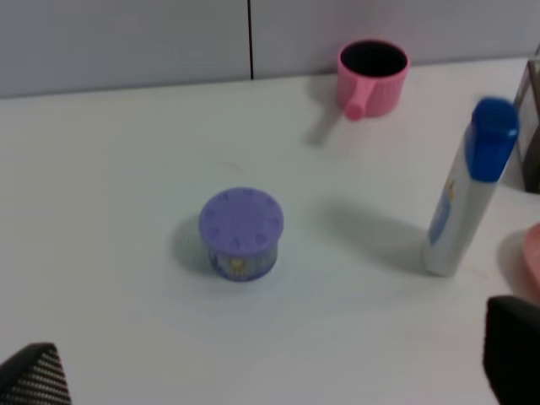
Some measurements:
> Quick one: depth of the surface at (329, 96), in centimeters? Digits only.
59.9
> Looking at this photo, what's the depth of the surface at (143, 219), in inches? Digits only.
18.8
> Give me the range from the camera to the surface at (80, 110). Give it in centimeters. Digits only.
58.5
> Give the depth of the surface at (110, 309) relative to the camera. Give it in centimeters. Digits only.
41.5
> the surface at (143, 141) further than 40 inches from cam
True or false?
False
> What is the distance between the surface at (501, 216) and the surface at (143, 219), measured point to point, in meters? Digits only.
0.330
